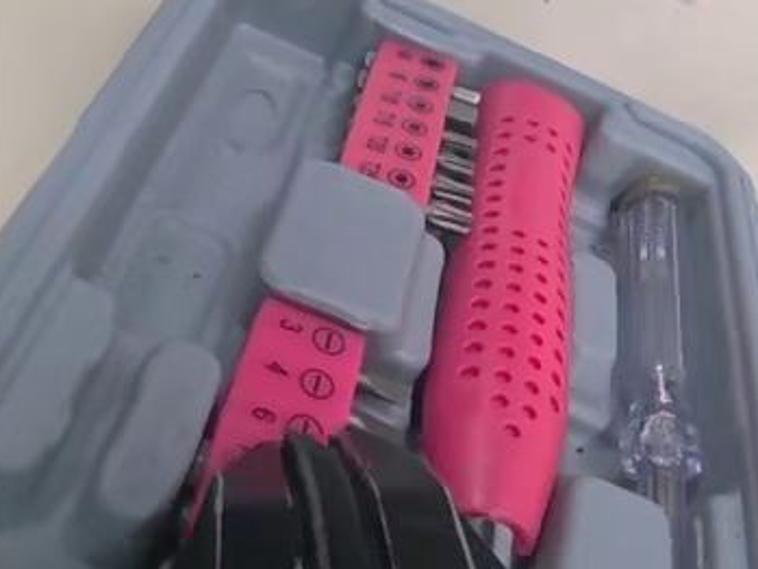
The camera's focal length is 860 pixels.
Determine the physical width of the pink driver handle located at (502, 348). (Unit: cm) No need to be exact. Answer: 2 centimetres
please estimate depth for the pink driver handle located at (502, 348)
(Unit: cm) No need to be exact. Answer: 13 centimetres
